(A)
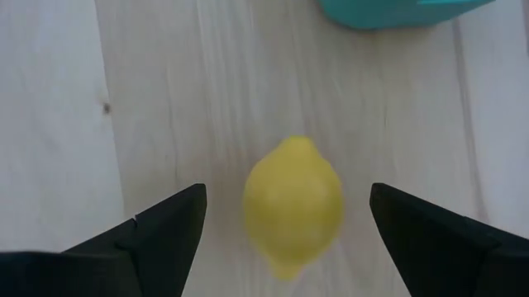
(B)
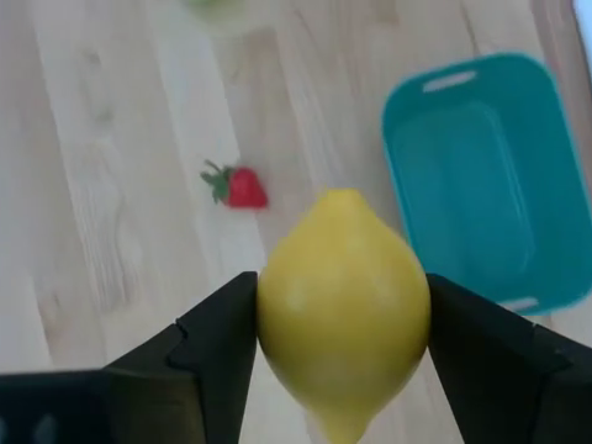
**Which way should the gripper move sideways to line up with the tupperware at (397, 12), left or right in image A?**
right

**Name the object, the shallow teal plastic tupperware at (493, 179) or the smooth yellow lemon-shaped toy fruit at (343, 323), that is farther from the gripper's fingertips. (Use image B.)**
the shallow teal plastic tupperware

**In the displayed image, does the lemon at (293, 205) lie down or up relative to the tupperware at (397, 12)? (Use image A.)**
down

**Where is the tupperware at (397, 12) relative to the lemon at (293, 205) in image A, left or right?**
right

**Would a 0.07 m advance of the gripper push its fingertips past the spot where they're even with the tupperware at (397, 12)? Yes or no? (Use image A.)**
yes

